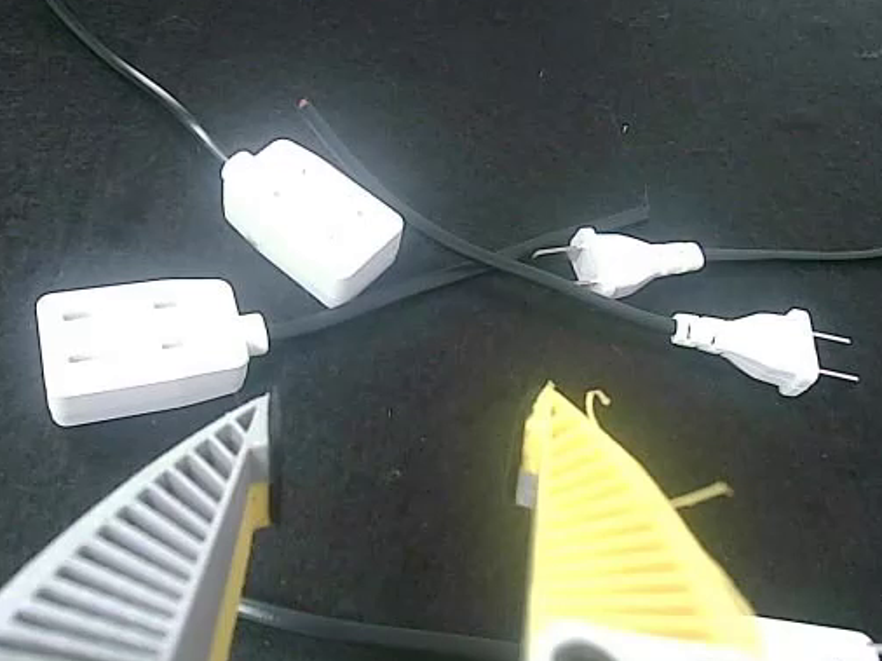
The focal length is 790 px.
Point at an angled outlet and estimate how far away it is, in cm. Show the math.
Location: (311, 220)
Edges: (227, 159), (380, 274)
Size in pixels = √((380 − 227)² + (274 − 159)²) = 191 px
Real size ≈ 5.6 cm
Distance from the camera = focal length × real size / size in pixels = 790 × 5.6 / 191 = 23.2 cm
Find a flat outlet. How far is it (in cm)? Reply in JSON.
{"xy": [142, 347], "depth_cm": 19.1}
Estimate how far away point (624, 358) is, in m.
0.228
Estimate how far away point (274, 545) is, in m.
0.189
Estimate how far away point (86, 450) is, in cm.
19.6
